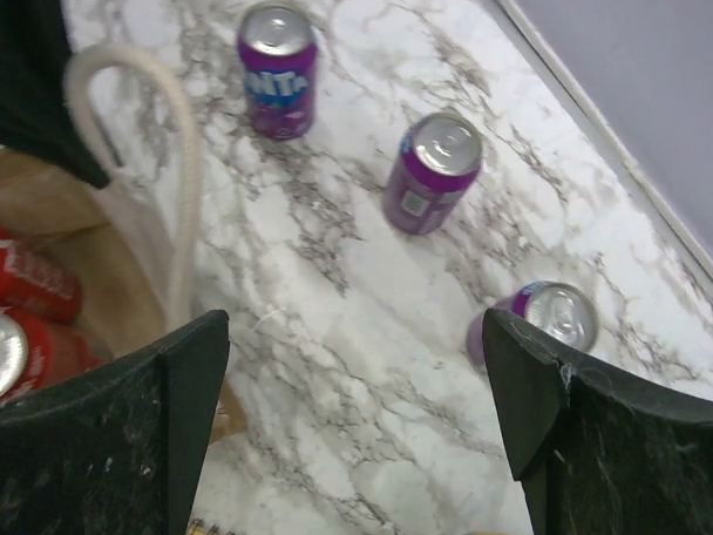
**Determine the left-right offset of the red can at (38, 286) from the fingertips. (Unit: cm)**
22.3 to the left

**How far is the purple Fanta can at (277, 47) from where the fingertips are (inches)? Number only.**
10.9

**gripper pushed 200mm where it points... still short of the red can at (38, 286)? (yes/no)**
no

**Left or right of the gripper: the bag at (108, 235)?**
left

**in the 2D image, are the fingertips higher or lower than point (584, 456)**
higher

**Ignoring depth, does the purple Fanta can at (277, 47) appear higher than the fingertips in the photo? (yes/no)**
yes

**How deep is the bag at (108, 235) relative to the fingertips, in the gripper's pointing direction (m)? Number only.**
0.192

